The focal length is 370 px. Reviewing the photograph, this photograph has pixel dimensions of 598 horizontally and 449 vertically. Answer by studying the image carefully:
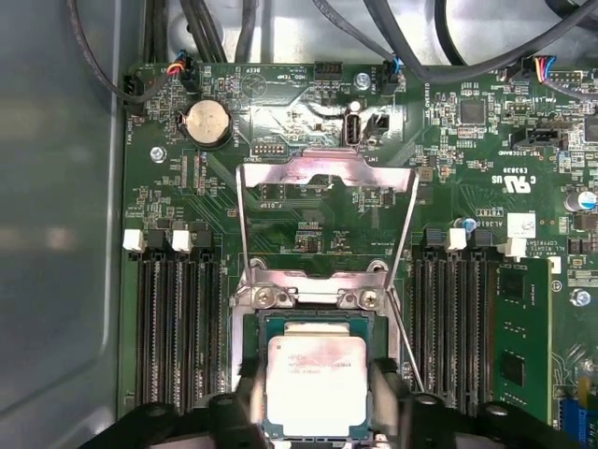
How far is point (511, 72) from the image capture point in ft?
0.557

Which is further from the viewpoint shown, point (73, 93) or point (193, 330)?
point (193, 330)

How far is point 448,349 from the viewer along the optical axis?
6.49 inches

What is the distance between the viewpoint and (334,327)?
160 mm

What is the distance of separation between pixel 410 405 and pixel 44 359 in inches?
4.72

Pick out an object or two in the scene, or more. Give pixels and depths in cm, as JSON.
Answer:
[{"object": "cpu cover", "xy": [326, 170], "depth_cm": 12.3}, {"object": "coin battery", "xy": [210, 123], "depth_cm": 16.6}, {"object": "green stick", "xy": [522, 338], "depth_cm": 14.5}]

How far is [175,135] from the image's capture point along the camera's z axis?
0.173m

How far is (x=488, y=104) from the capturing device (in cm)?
17.2

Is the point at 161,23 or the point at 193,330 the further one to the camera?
the point at 161,23

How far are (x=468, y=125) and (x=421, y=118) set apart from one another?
22mm

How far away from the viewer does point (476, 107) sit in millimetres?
171

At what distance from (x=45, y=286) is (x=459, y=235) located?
15.5 centimetres

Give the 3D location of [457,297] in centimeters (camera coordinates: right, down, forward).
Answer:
(7.2, 3.1, 16.5)

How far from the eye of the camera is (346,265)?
16.9cm

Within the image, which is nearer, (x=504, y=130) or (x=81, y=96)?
(x=81, y=96)

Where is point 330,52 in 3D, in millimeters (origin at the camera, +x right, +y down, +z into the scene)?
(17, -89, 187)

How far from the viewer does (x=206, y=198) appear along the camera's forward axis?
17.1 centimetres
